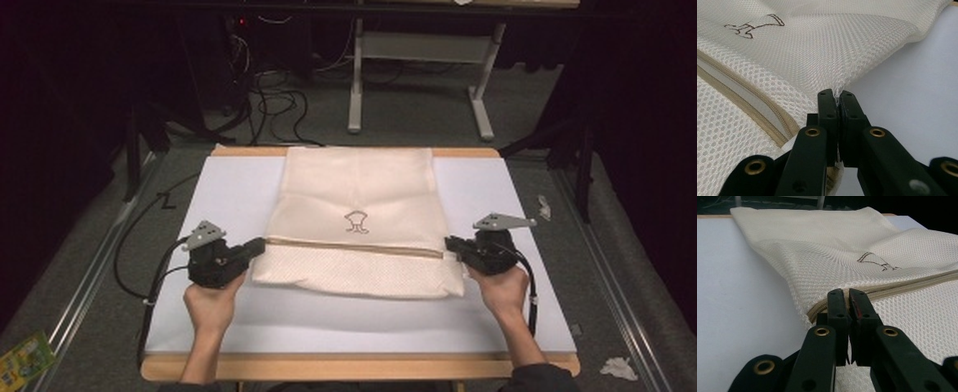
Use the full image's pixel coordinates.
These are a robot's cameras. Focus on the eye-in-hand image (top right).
Would you say the point at x=748, y=125 or the zipper at pixel x=728, y=92 is farther from the camera?
(A) the zipper at pixel x=728, y=92
(B) the point at x=748, y=125
=> A
Quick check: how far is the zipper at pixel x=728, y=92 from the point at x=853, y=105?
(A) 0.114 meters
(B) 0.194 meters
=> A
What's the depth to the point at x=954, y=44?
(A) 0.249 meters
(B) 0.375 meters
(C) 0.565 meters
=> A
Say the depth of the point at x=853, y=105.
(A) 0.017 meters
(B) 0.090 meters
(C) 0.051 meters
(D) 0.030 meters
=> B
Estimate depth: the point at x=795, y=50.
(A) 0.221 meters
(B) 0.343 meters
(C) 0.143 meters
=> A
Tell me the distance from the viewpoint to the point at x=852, y=32.
(A) 0.196 meters
(B) 0.362 meters
=> A
Need depth of the point at x=937, y=103 from the camera.
(A) 0.199 meters
(B) 0.404 meters
=> A
I want to know how far the point at x=739, y=110 is from the camera.
(A) 0.066 meters
(B) 0.015 meters
(C) 0.136 meters
(D) 0.032 meters
=> C
